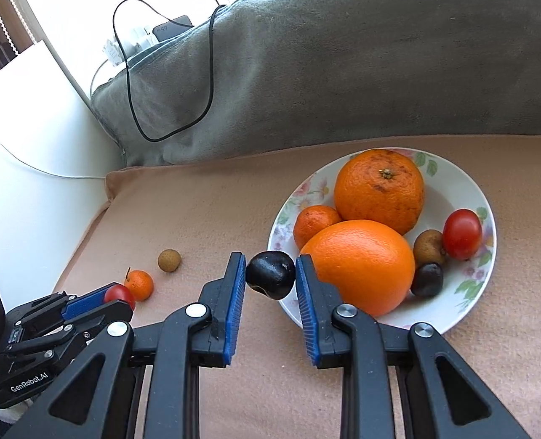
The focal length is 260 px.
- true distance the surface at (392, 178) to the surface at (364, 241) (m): 0.059
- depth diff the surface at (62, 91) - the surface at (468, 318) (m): 0.211
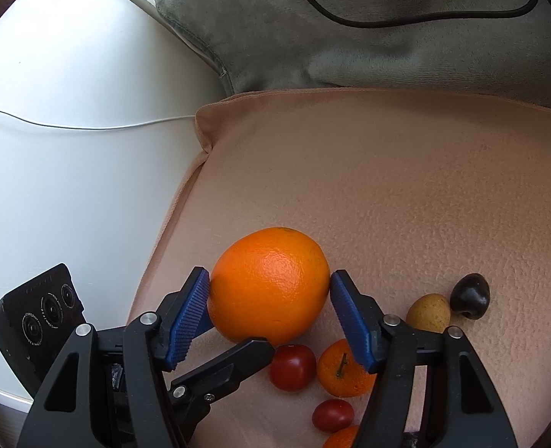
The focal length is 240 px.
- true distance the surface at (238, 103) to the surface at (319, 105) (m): 0.096
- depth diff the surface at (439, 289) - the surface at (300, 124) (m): -0.107
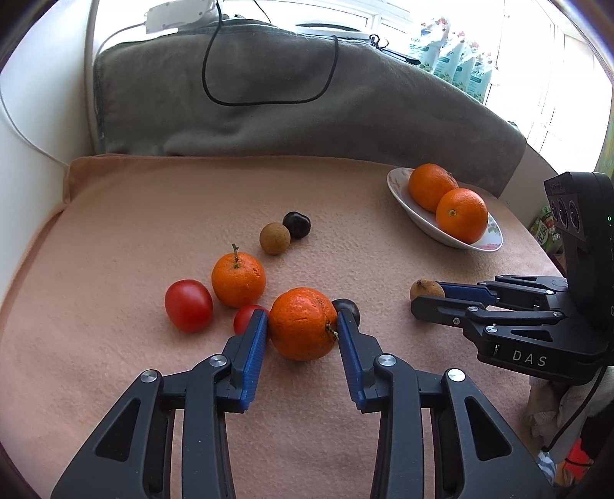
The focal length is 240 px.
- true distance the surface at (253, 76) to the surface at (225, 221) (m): 0.182
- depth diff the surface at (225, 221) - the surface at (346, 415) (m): 0.105
